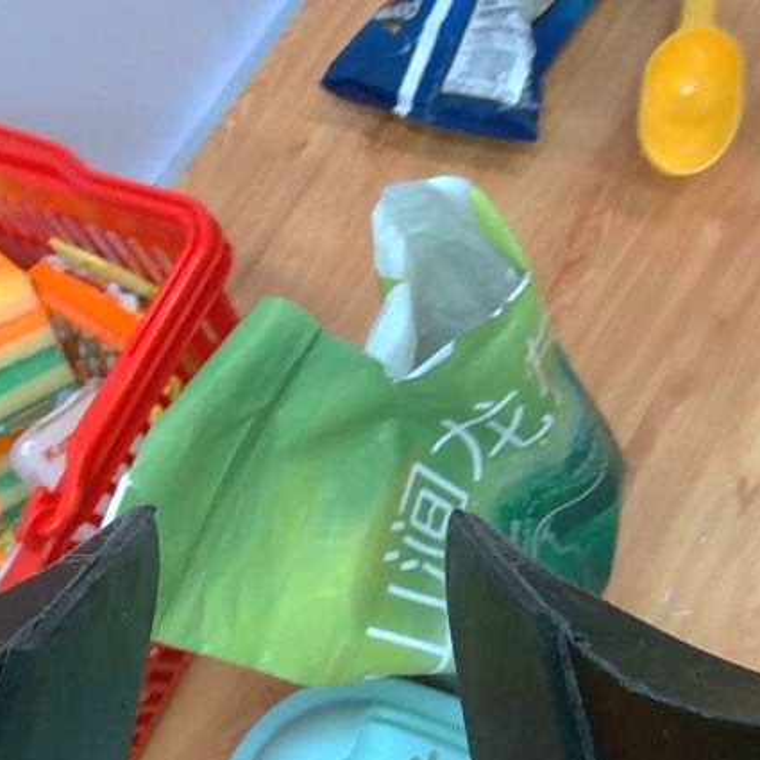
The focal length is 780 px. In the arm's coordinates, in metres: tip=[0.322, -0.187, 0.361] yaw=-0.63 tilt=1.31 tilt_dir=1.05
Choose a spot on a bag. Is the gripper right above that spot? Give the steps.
Bag: pixel (322, 447)
Spot straight below the gripper: (521, 683)
Gap right in the image ≈ -0.038 m
Gap up in the image ≈ 0.065 m
Image right, in the arm's axes = (cos(yaw), sin(yaw)) = (cos(-0.63), sin(-0.63)) = (0.808, -0.589)
Image up, in the arm's axes = (-sin(yaw), cos(yaw)) = (0.589, 0.808)
Move = gap right × image right + gap up × image up = -0.038 × (0.808, -0.589) + 0.065 × (0.589, 0.808) = (0.008, 0.075) m
New position = tip + move = (0.322, -0.187) + (0.008, 0.075) = (0.330, -0.112) m
Length of the move = √(0.008² + 0.075²) = 0.075 m
Lined up (within 0.02 m)? 0.075 ≥ 0.02, so no
